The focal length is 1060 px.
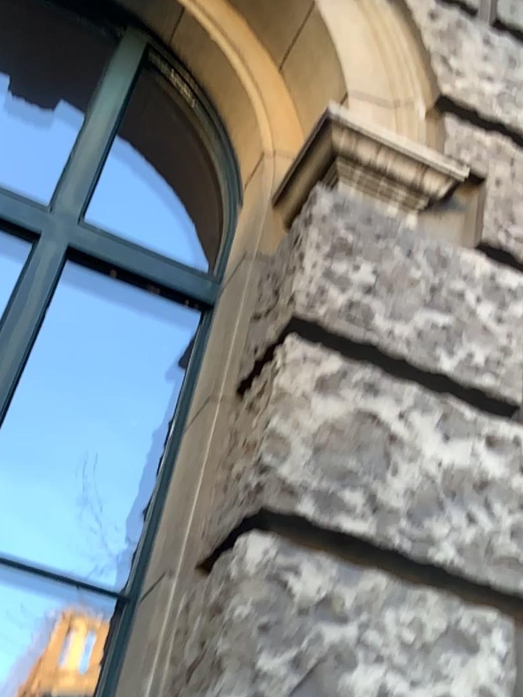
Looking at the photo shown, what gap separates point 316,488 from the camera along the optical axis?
2219 mm

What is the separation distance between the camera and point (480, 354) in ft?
8.56

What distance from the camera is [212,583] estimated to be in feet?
6.97

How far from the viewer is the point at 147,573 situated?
260cm

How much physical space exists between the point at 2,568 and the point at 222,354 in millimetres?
779

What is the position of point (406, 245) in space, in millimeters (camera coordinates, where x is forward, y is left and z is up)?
(2718, -373, 267)

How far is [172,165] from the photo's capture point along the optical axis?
4.51 metres

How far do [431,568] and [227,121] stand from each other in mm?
1877

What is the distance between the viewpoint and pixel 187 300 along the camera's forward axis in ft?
10.7

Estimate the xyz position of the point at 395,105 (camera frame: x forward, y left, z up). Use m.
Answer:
(3.12, -0.40, 0.72)

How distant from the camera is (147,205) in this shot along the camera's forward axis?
4891 mm

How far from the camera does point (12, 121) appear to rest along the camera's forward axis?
4606 mm

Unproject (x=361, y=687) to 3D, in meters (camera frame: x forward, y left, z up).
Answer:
(2.00, -0.19, -0.65)

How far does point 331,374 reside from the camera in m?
2.39
